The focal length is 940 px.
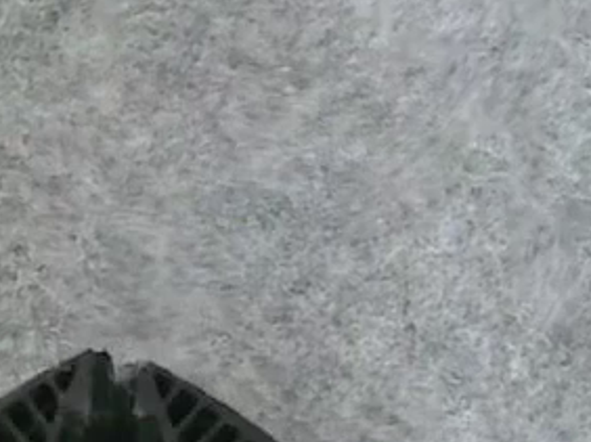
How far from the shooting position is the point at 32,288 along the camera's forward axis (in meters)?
0.222

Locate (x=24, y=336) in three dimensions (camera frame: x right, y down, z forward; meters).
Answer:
(-0.065, 0.028, 0.221)

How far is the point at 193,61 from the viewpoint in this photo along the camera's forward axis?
0.742 feet

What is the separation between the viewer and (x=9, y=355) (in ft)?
0.723

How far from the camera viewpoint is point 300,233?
0.735 feet

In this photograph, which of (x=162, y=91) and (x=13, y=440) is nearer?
(x=13, y=440)

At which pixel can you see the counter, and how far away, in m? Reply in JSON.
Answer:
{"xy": [342, 45], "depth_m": 0.227}

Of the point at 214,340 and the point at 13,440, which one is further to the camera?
the point at 214,340

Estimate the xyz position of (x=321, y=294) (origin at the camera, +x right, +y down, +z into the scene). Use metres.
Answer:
(0.006, 0.017, 0.223)

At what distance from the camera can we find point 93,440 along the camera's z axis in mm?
115

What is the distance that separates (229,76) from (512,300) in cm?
8.4

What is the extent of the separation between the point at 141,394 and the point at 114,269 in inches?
4.11

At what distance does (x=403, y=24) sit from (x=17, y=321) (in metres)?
0.116

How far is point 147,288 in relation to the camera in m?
0.222

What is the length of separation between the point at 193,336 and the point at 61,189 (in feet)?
0.156

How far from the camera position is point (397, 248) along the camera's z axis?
224 mm

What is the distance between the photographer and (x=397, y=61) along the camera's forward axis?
0.227 meters
